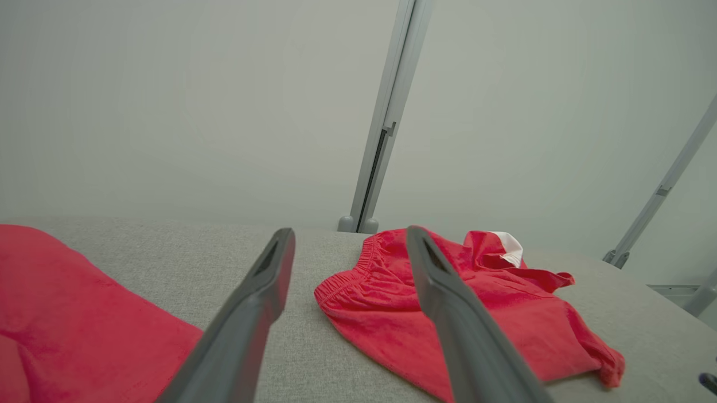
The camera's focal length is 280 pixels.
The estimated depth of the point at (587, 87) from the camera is 72.6 cm.
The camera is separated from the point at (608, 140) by 80.7 cm.
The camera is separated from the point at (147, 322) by 20.6 cm.
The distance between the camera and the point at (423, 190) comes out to 77.0 cm.
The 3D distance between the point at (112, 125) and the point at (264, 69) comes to 32.9 cm.
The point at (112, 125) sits 56.1 cm from the camera.
